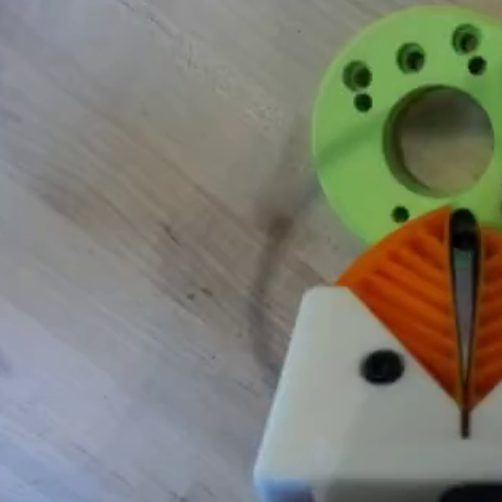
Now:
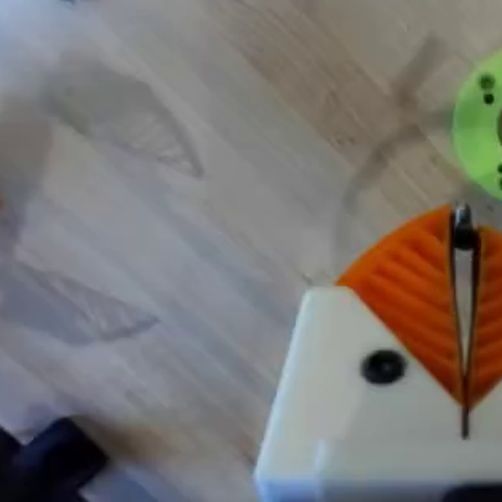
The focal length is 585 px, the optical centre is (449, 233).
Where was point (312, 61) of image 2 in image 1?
[130, 186]
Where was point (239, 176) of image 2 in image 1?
[60, 367]
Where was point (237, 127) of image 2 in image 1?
[44, 297]
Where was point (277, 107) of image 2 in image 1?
[94, 261]
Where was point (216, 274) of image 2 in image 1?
out of view
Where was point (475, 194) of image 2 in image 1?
hidden
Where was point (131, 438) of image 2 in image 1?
out of view
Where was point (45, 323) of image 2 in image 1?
out of view
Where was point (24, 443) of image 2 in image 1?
out of view
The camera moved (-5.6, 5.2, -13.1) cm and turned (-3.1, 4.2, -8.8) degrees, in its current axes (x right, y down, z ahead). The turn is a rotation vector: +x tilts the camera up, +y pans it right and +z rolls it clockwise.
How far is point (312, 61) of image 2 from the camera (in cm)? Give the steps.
Same point in image 1: (130, 186)
Lens distortion: small
Corrected for the turn = (130, 186) rotated by (3.1, -4.2, 8.8) degrees = (83, 97)
Parallax in x = 83 - 312 = -229 px
Pixels from centre = 83 - 449 = -366 px
Depth = (focal length * move right - pixels from centre * move ahead) / parallax = (585 * (-5.6) - (-366) * (-13.1)) / (-229) = (-3276 - 4794.6) / (-229) = -8070.6 / (-229) = 35.2 cm
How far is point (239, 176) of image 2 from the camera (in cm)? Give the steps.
Same point in image 1: (60, 367)
Lens distortion: small
Corrected for the turn = (60, 367) rotated by (3.1, -4.2, 8.8) degrees = (-16, 274)
Parallax in x = -16 - 239 = -255 px
Pixels from centre = -16 - 449 = -465 px
Depth = (focal length * move right - pixels from centre * move ahead) / parallax = (585 * (-5.6) - (-465) * (-13.1)) / (-255) = (-3276 - 6091.5) / (-255) = -9367.5 / (-255) = 36.7 cm
